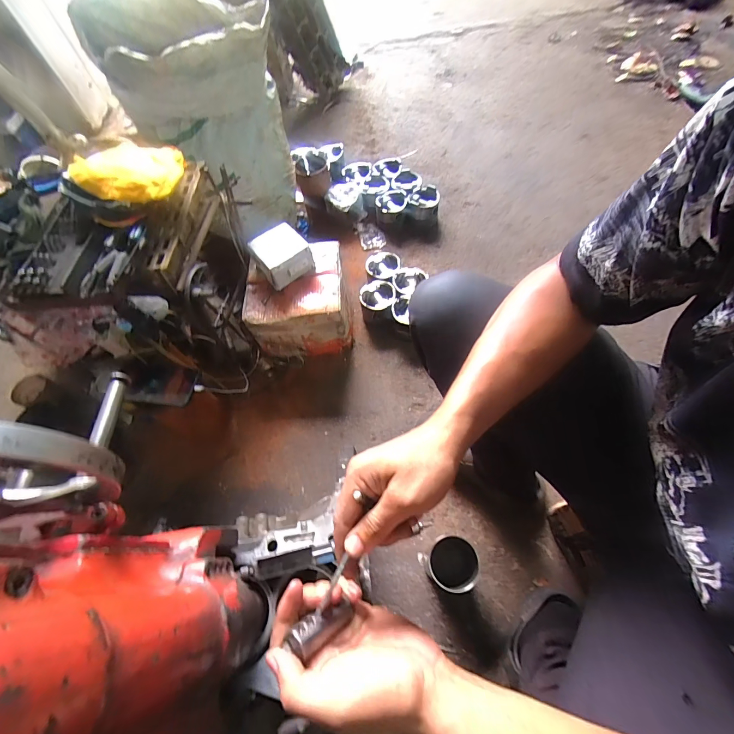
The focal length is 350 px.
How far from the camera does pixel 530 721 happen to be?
0.226 meters

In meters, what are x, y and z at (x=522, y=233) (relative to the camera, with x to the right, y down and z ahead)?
(0.463, -0.398, 1.030)

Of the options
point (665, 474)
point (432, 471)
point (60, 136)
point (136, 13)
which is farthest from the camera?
point (136, 13)

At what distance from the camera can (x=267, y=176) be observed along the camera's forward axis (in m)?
1.010

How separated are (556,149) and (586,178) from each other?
0.186 metres

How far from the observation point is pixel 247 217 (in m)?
1.051

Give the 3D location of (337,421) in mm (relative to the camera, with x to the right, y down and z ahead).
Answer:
(-67, 127, 797)

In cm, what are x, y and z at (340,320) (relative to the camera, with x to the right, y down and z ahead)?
(-5.9, -10.3, 76.0)

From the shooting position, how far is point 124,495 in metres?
0.686

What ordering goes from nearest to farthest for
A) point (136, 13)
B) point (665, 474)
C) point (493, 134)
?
1. point (665, 474)
2. point (136, 13)
3. point (493, 134)

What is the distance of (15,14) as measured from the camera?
1.234 metres

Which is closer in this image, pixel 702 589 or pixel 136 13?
pixel 702 589

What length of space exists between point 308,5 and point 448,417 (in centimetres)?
187.1

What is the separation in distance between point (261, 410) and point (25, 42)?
5.433 feet

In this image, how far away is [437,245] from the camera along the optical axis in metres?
1.044

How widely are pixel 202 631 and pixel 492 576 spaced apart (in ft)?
1.779

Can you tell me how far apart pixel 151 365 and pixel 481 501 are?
2.365ft

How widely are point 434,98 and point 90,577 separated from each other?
1809 millimetres

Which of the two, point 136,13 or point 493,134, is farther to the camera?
point 493,134

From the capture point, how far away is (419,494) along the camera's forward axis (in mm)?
256

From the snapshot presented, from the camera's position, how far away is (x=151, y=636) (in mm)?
211

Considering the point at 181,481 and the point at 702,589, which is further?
the point at 181,481

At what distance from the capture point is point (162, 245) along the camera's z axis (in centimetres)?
61.4
